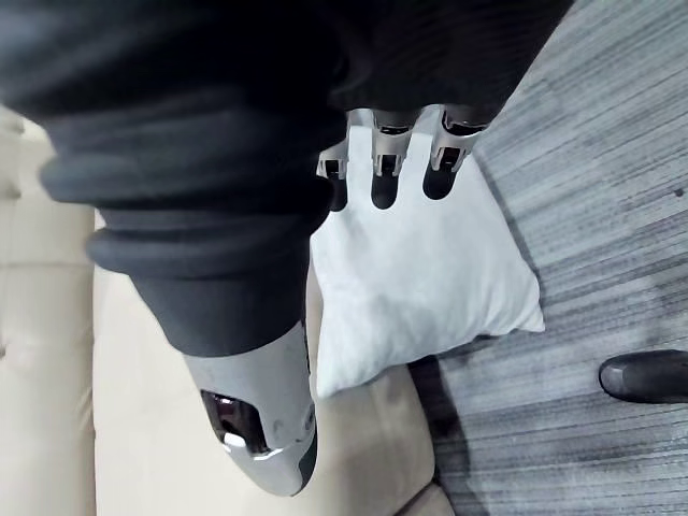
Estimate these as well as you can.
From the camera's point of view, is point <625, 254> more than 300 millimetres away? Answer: yes
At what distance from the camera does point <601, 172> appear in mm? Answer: about 502 millimetres
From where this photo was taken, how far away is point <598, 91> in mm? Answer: about 525 millimetres
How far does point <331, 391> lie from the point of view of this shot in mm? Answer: about 377 millimetres
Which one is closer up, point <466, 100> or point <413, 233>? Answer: point <466, 100>
